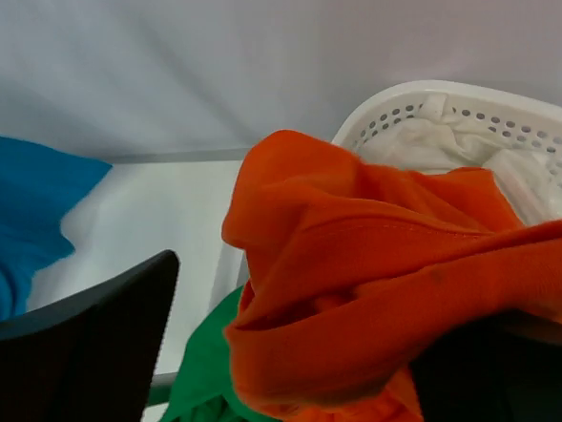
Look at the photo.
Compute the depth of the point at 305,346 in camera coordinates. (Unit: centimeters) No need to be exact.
Around 8 cm.

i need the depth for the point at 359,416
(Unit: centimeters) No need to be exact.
18 cm or so.

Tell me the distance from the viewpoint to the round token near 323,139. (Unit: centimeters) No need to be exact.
No round token in view, so I can't say.

